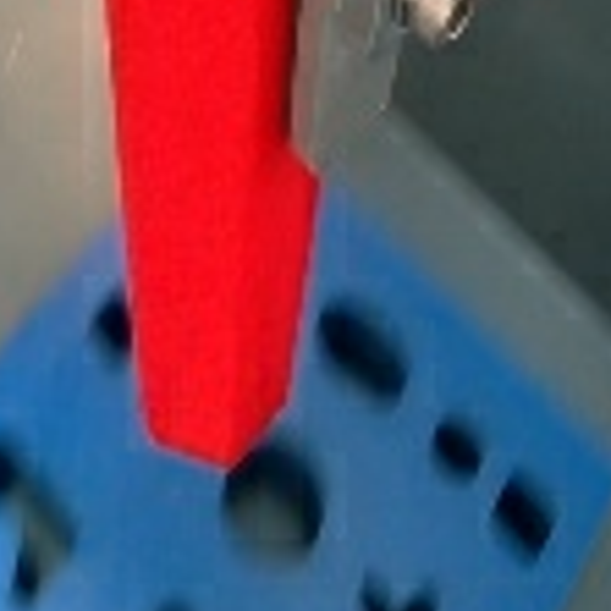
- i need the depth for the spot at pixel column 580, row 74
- 43 cm
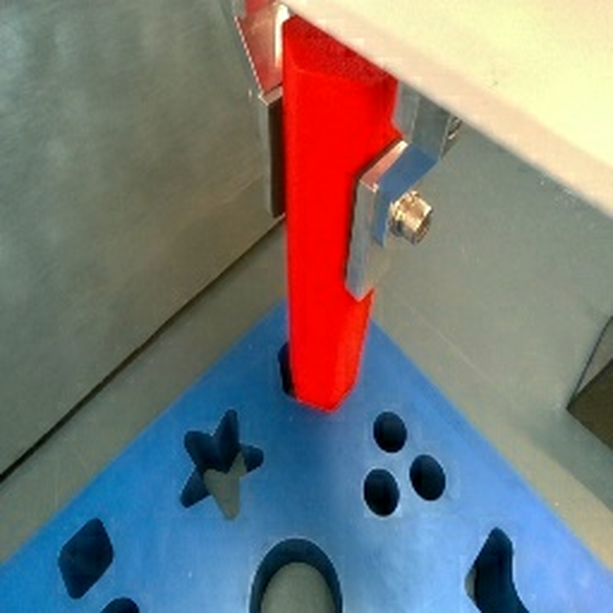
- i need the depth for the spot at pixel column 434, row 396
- 22 cm
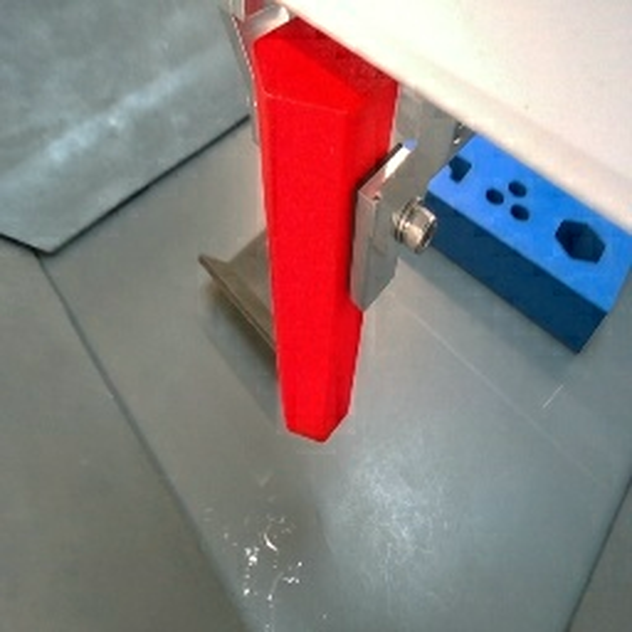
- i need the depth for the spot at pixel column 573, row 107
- 6 cm
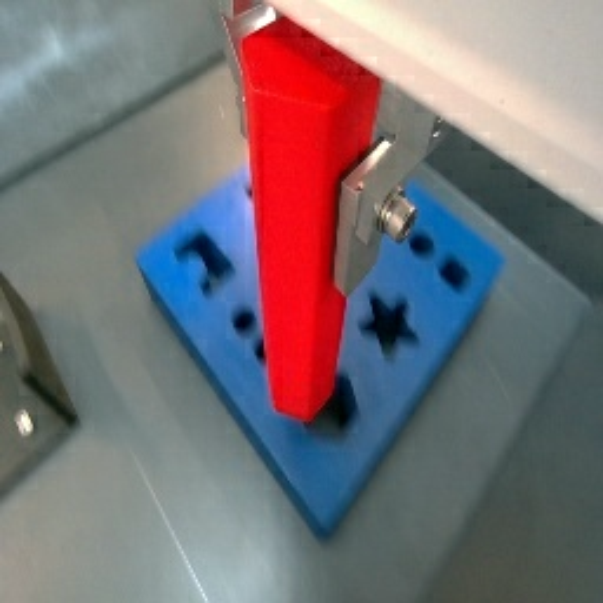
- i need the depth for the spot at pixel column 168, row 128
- 47 cm
